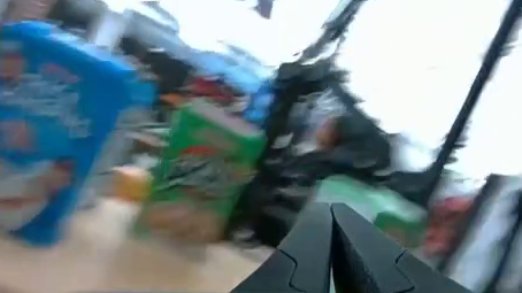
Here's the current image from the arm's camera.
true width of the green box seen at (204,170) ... 7.1 centimeters.
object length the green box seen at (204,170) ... 11.7 centimeters.
